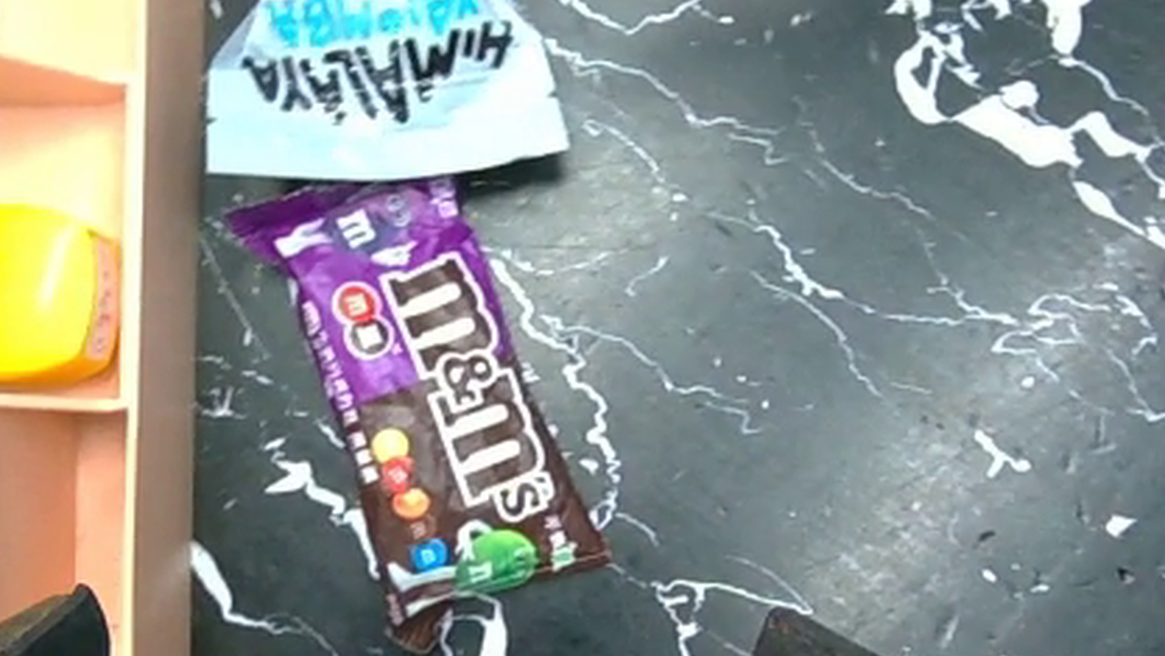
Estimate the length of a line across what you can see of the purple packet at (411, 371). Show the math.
Real size ≈ 11.2 cm
Edges: (338, 185), (498, 590)
Size in pixels = sqrt((498 - 338)^2 + (590 - 185)^2) = 435 px
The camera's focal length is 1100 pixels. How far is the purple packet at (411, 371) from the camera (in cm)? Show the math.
Distance = focal length * real size / size in pixels = 1100 * 11.2 / 435 = 28.3 cm
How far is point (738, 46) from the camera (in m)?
0.286
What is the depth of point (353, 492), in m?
0.303
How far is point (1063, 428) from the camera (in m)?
0.279
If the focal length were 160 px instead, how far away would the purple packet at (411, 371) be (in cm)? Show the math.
Distance = focal length * real size / size in pixels = 160 * 11.2 / 435 = 4.1 cm
